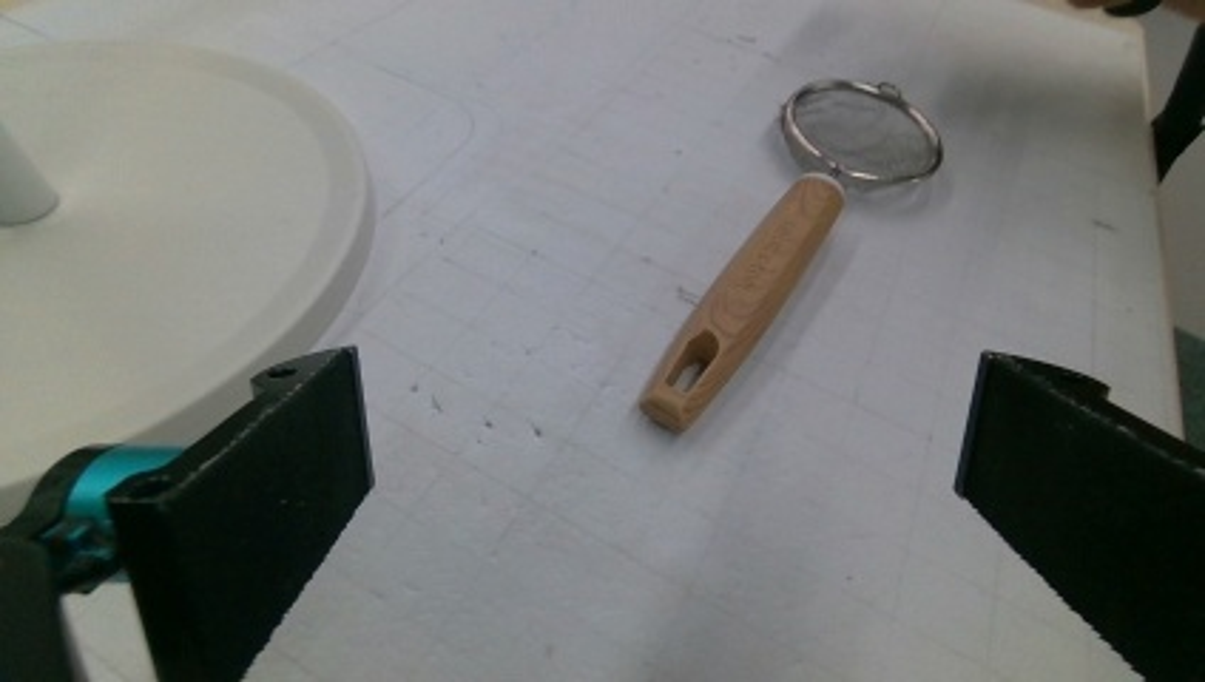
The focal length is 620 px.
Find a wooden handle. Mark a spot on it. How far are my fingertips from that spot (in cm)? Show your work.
Where the fingertips would meet: at (655, 382), depth ≈ 11.4 cm
Wooden handle: at (726, 325), depth ≈ 19.0 cm
Forward = object depth - fingertip depth = 19.0 - 11.4 = 7.6 cm
Right of the fingertips ≈ 2.8 cm
Down from the fingertips ≈ -1.2 cm
Straight-line distance = sqrt(forward^2 + right^2 + down^2) = sqrt(7.6^2 + 2.8^2 + (-1.2)^2) = 8.2 cm
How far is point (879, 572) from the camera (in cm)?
16.4
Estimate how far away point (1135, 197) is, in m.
0.291
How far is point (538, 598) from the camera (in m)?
0.150
